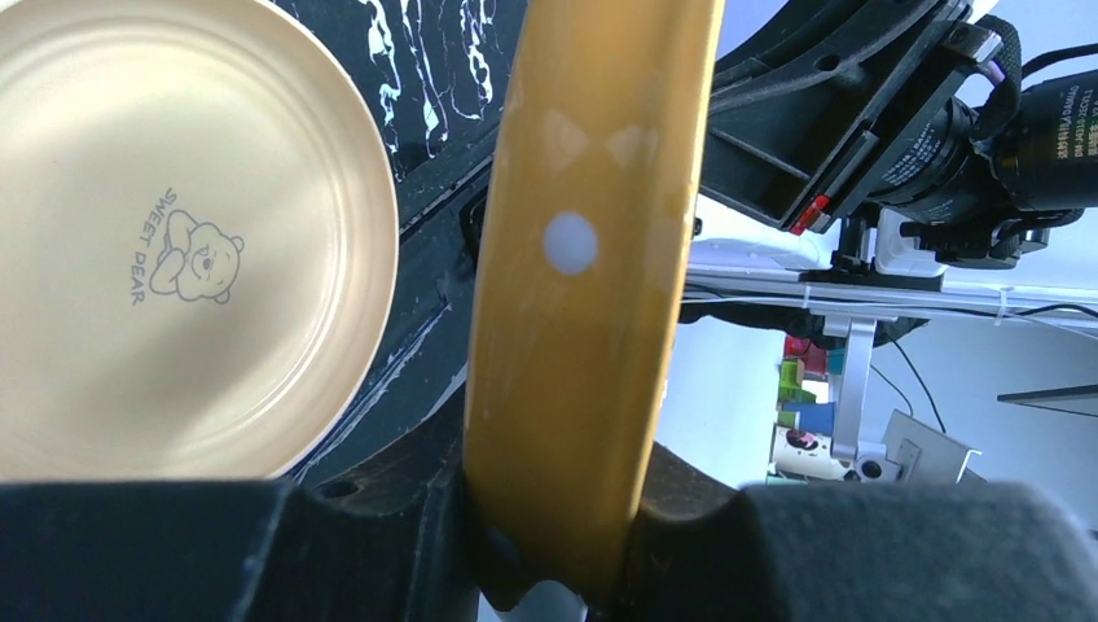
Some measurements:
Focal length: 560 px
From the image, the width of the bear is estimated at 30mm.
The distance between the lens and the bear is 225mm.
